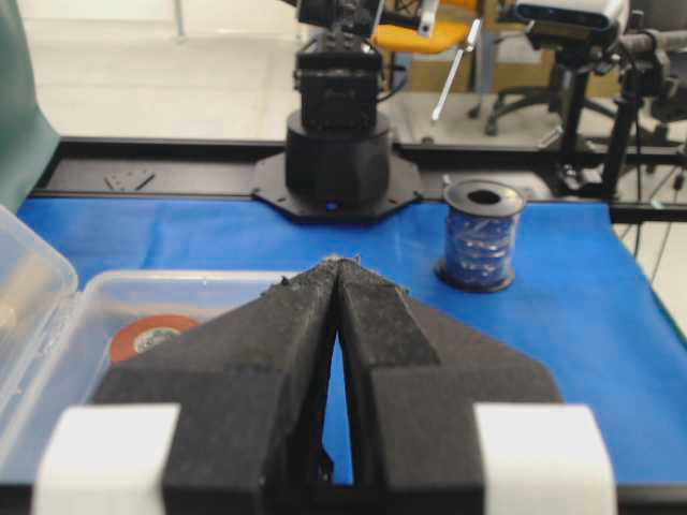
Question: How far does point column 348, row 46 lie from the point of view of this shot? Tell me briefly.
Answer: Point column 348, row 46 sits about 667 millimeters away.

Question: How far does point column 345, row 130 lie from the point of view of this shot? Tell me briefly.
Answer: Point column 345, row 130 sits about 700 millimeters away.

Question: How far does point column 359, row 93 lie from the point of view of this shot? Tell me briefly.
Answer: Point column 359, row 93 sits about 674 millimeters away.

Question: How far does point column 364, row 83 lie from the point of view of this shot? Tell me briefly.
Answer: Point column 364, row 83 sits about 668 millimeters away.

Question: How far does point column 556, row 23 lie from the point of view of this shot? Tell me briefly.
Answer: Point column 556, row 23 sits about 633 millimeters away.

